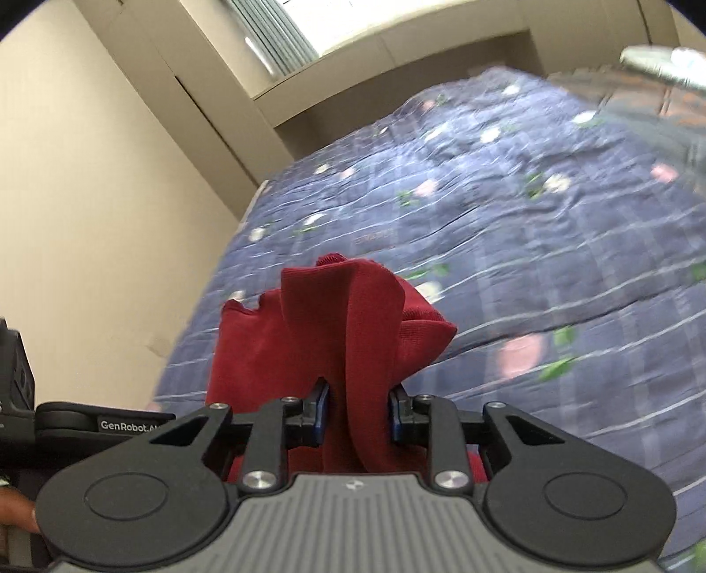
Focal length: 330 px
Question: What depth would a depth sensor at the camera report for the grey ribbed panel at (353, 520) in inches?
Answer: 1.8 inches

Question: Between the surface at (507, 107) and the surface at (153, 92), which is further from where the shot was taken?
Answer: the surface at (153, 92)

Question: What's the depth to the surface at (593, 376) in inches?
Answer: 8.1 inches

Question: distance from camera to the surface at (475, 299) in inches?
Answer: 12.7 inches

Question: is the surface at (256, 235) closer than 20 inches to the camera
(Y/N)
Answer: N

Question: In this picture, how far from the camera is the surface at (597, 87) in inches?
Answer: 22.3 inches

Question: Where along the depth axis is the surface at (403, 219), counting from the camera in inches?
Answer: 20.0 inches

Question: How far off is the surface at (256, 235) from the surface at (153, 92) in inches?
Answer: 54.6 inches

